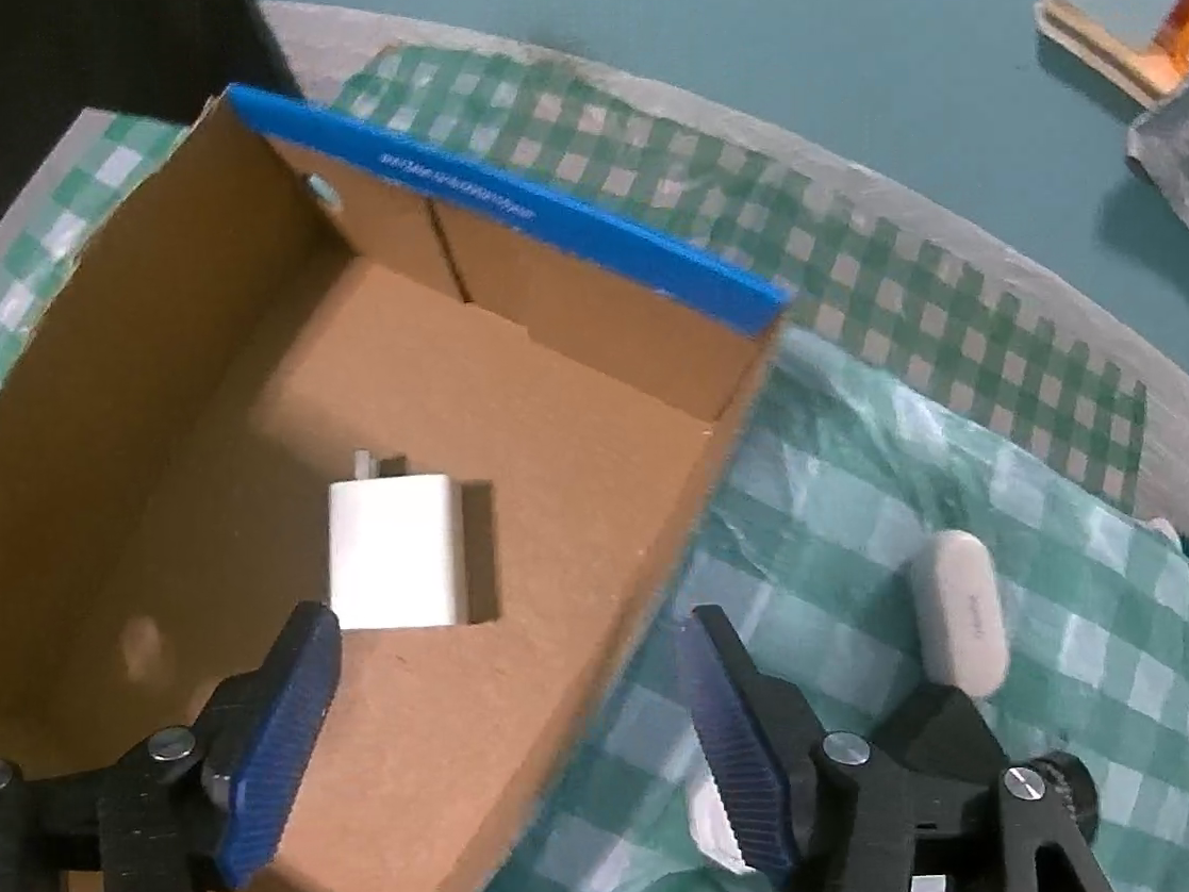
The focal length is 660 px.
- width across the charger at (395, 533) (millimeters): 52
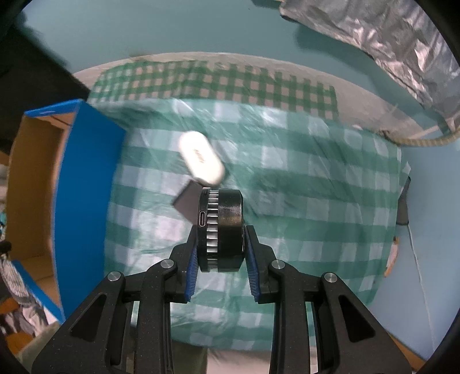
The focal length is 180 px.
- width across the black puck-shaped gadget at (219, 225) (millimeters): 27
